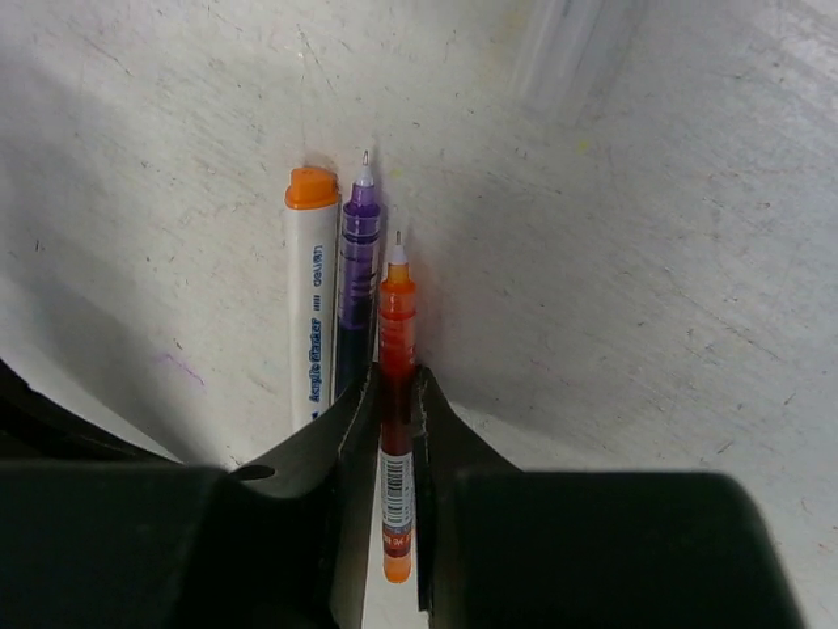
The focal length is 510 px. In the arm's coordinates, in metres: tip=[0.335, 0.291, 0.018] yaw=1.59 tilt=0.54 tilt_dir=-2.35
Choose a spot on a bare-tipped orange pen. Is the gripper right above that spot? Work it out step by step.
Bare-tipped orange pen: pixel (398, 308)
Spot straight below the gripper: (397, 379)
Error right in the picture ≈ 0.003 m
Error up in the picture ≈ 0.026 m
Picture right, in the arm's axes = (cos(yaw), sin(yaw)) = (cos(1.59), sin(1.59)) = (-0.019, 1.000)
Picture up, in the arm's axes = (-sin(yaw), cos(yaw)) = (-1.000, -0.019)
Move = error right · picture right + error up · picture up = 0.003 · (-0.019, 1.000) + 0.026 · (-1.000, -0.019) = (-0.026, 0.003) m
Goal = tip + move = (0.335, 0.291) + (-0.026, 0.003) = (0.309, 0.294) m
Length of the move = √((-0.026)² + 0.003²) = 0.026 m
Lined up (within 0.02 m)? 0.026 ≥ 0.02, so no
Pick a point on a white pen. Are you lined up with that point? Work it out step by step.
White pen: pixel (312, 328)
Spot straight below the gripper: (397, 379)
Error right in the picture ≈ -0.023 m
Error up in the picture ≈ 0.015 m
Picture right, in the arm's axes = (cos(yaw), sin(yaw)) = (cos(1.59), sin(1.59)) = (-0.019, 1.000)
Picture up, in the arm's axes = (-sin(yaw), cos(yaw)) = (-1.000, -0.019)
Move = error right · picture right + error up · picture up = -0.023 · (-0.019, 1.000) + 0.015 · (-1.000, -0.019) = (-0.015, -0.023) m
Goal = tip + move = (0.335, 0.291) + (-0.015, -0.023) = (0.320, 0.268) m
Length of the move = √((-0.015)² + (-0.023)²) = 0.027 m
Lined up (within 0.02 m)? 0.027 ≥ 0.02, so no
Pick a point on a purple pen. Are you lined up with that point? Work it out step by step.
Purple pen: pixel (356, 264)
Spot straight below the gripper: (397, 379)
Error right in the picture ≈ -0.007 m
Error up in the picture ≈ 0.037 m
Picture right, in the arm's axes = (cos(yaw), sin(yaw)) = (cos(1.59), sin(1.59)) = (-0.019, 1.000)
Picture up, in the arm's axes = (-sin(yaw), cos(yaw)) = (-1.000, -0.019)
Move = error right · picture right + error up · picture up = -0.007 · (-0.019, 1.000) + 0.037 · (-1.000, -0.019) = (-0.037, -0.008) m
Goal = tip + move = (0.335, 0.291) + (-0.037, -0.008) = (0.298, 0.283) m
Length of the move = √((-0.037)² + (-0.008)²) = 0.038 m
Lined up (within 0.02 m)? 0.038 ≥ 0.02, so no
